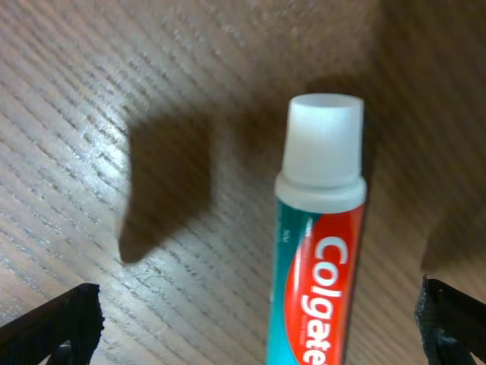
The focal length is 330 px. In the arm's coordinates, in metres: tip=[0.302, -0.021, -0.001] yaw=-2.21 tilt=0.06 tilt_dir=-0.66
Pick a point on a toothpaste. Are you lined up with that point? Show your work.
Toothpaste: pixel (320, 252)
Spot straight below the gripper: (249, 272)
Error right in the image ≈ 0.017 m
Error up in the image ≈ 0.021 m
Image right, in the arm's axes = (cos(yaw), sin(yaw)) = (cos(-2.21), sin(-2.21)) = (-0.597, -0.803)
Image up, in the arm's axes = (-sin(yaw), cos(yaw)) = (0.803, -0.597)
Move = error right × image right + error up × image up = 0.017 × (-0.597, -0.803) + 0.021 × (0.803, -0.597) = (0.007, -0.026) m
Goal = tip + move = (0.302, -0.021) + (0.007, -0.026) = (0.309, -0.047) m
Length of the move = √(0.007² + (-0.026)²) = 0.027 m
Lined up (within 0.02 m)? 0.027 ≥ 0.02, so no
